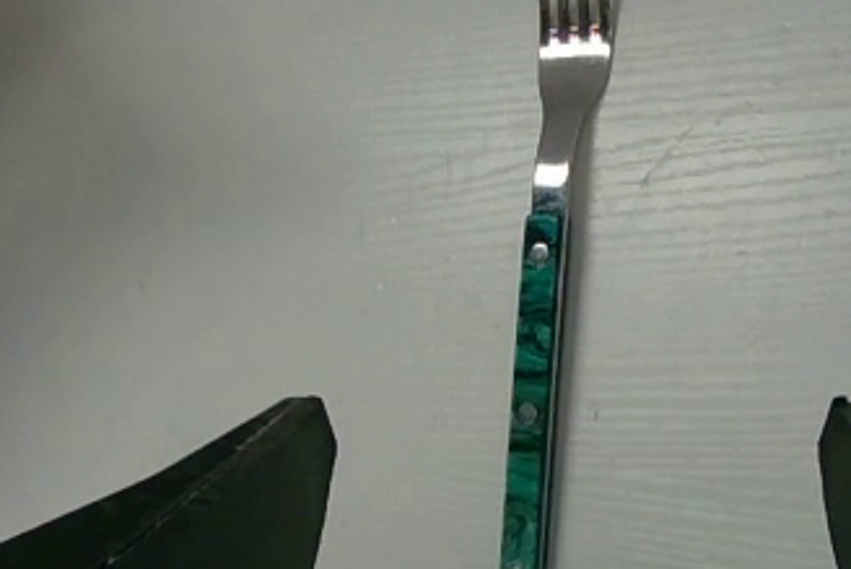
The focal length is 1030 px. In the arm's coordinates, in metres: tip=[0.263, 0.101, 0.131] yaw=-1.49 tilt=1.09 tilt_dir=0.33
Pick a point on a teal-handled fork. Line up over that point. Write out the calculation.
Teal-handled fork: pixel (551, 323)
Where the gripper would land: (799, 437)
Error right in the image ≈ -0.068 m
Error up in the image ≈ 0.034 m
Image right, in the arm's axes = (cos(yaw), sin(yaw)) = (cos(-1.49), sin(-1.49)) = (0.081, -0.997)
Image up, in the arm's axes = (-sin(yaw), cos(yaw)) = (0.997, 0.081)
Move = error right · image right + error up · image up = -0.068 · (0.081, -0.997) + 0.034 · (0.997, 0.081) = (0.028, 0.071) m
Target = tip + move = (0.263, 0.101) + (0.028, 0.071) = (0.291, 0.172) m
Length of the move = √(0.028² + 0.071²) = 0.076 m
Already lined up (within 0.02 m)? 0.076 ≥ 0.02, so no
